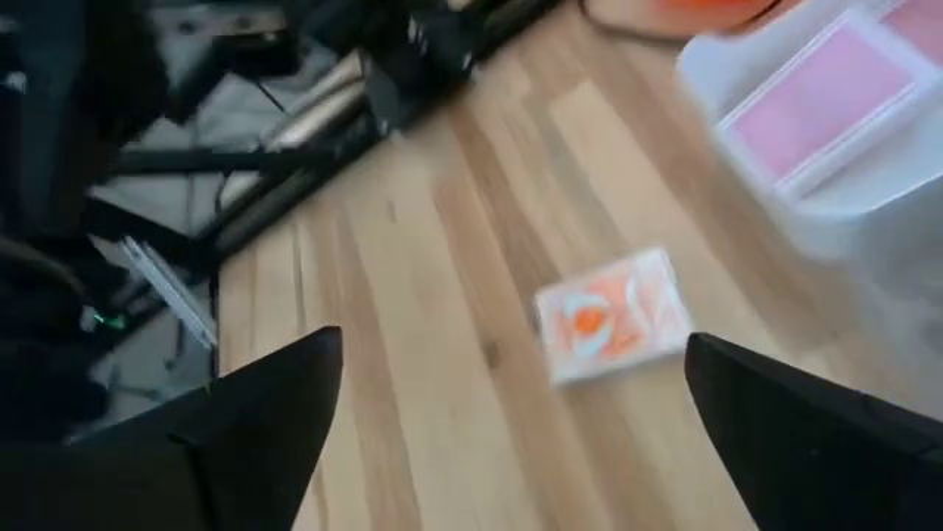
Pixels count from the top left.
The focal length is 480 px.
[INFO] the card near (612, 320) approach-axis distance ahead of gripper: 180 mm
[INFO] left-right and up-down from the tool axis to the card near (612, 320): right by 79 mm / down by 84 mm
